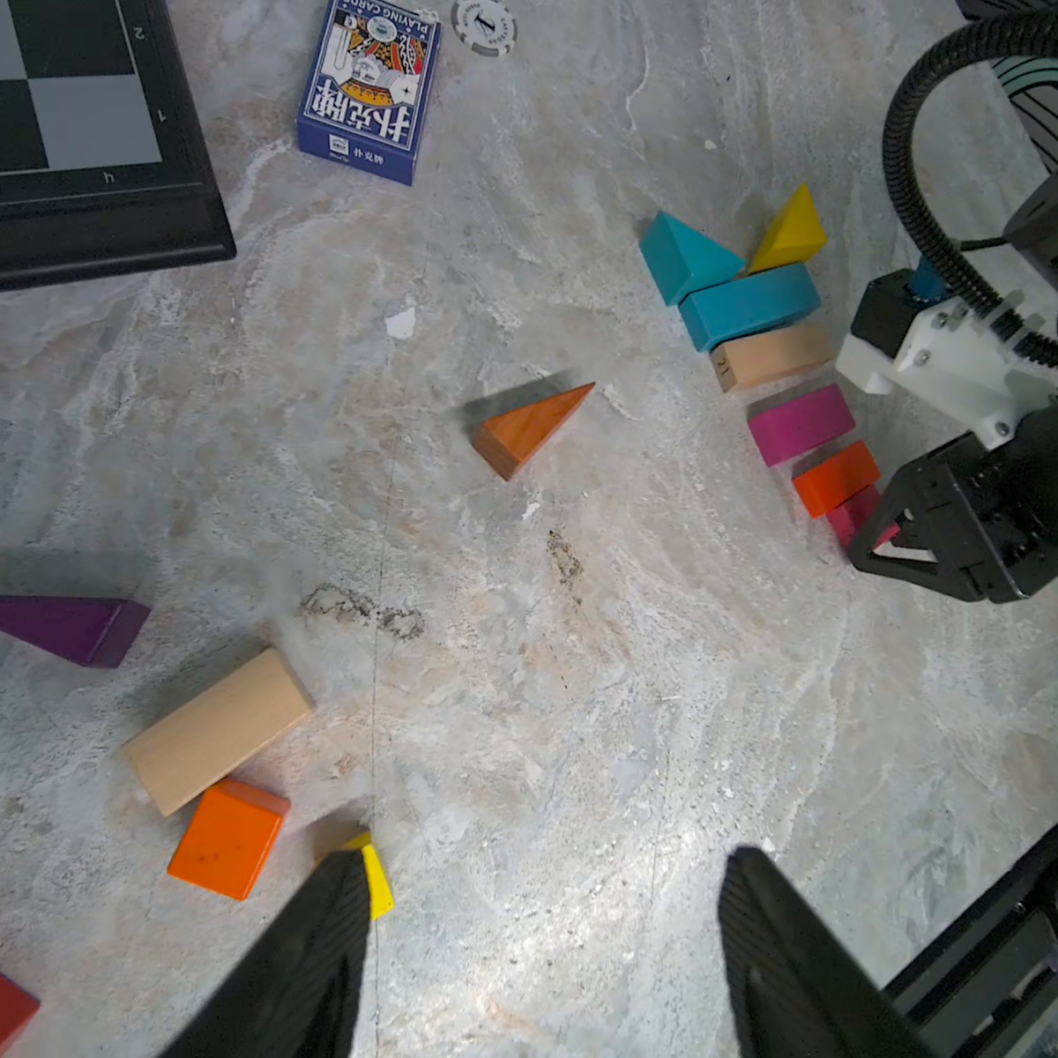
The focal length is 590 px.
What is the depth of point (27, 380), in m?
0.253
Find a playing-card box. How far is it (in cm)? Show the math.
Pixel: (369, 85)
Edge pixels: (311, 75), (425, 97)
Size in pixels = √((425 − 311)² + (97 − 75)²) = 116 px
True size ≈ 5.6 cm
Depth = focal length × true size ÷ size in pixels = 590 × 5.6 ÷ 116 = 28.5 cm
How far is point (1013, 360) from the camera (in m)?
0.267
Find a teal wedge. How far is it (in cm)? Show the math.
Pixel: (685, 256)
Edge pixels: (641, 241), (712, 286)
Size in pixels = √((712 − 641)² + (286 − 241)²) = 84 px
True size ≈ 4.8 cm
Depth = focal length × true size ÷ size in pixels = 590 × 4.8 ÷ 84 = 33.7 cm
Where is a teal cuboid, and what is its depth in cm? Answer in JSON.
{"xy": [749, 308], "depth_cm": 34.7}
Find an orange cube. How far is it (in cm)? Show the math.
Pixel: (229, 837)
Edge pixels: (192, 820), (269, 857)
Size in pixels = √((269 − 192)² + (857 − 820)²) = 85 px
True size ≈ 3.0 cm
Depth = focal length × true size ÷ size in pixels = 590 × 3.0 ÷ 85 = 20.8 cm
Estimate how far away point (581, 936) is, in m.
0.267
